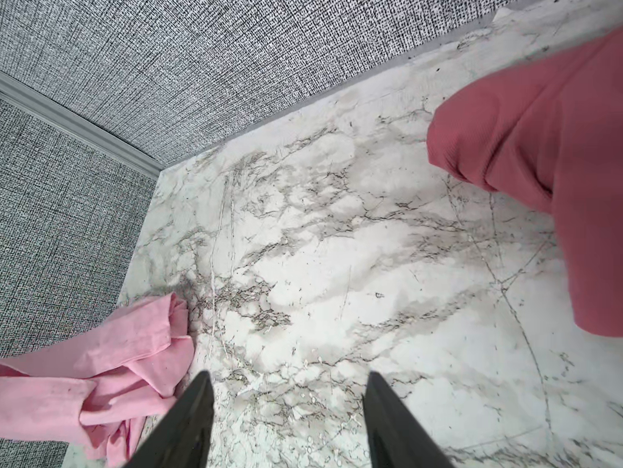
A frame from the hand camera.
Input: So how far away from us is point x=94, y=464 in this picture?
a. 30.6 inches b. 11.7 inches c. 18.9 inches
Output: c
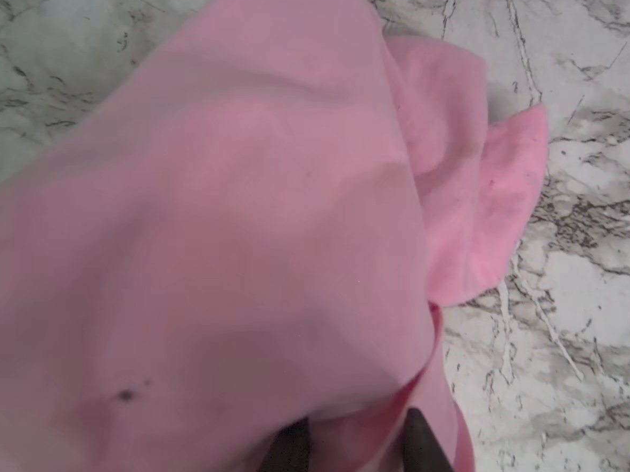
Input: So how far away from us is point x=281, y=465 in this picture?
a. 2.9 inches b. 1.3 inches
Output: a
